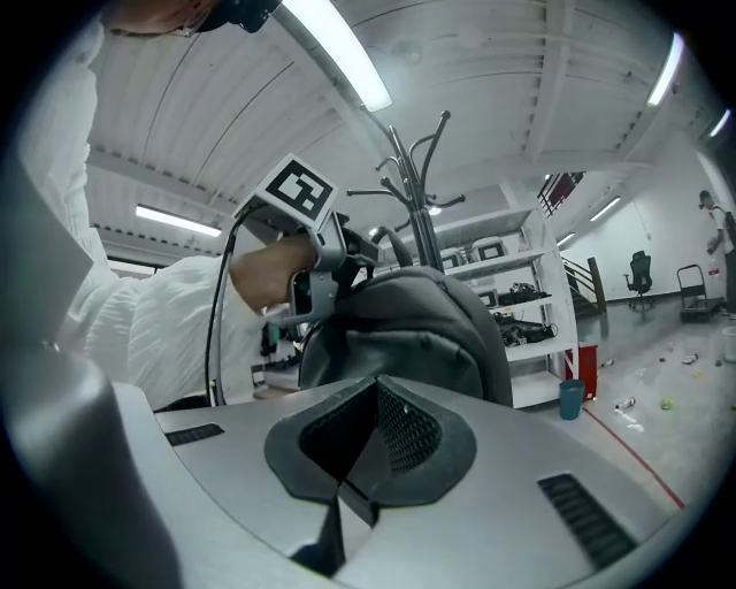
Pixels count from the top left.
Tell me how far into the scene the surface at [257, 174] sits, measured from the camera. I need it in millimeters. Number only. 1520
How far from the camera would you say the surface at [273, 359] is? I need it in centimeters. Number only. 368.8
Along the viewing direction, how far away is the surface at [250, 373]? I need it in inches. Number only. 115.1
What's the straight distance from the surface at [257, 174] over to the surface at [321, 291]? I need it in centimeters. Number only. 229.6
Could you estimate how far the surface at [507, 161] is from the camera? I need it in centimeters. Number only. 162.0
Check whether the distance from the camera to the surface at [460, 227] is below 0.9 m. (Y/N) N
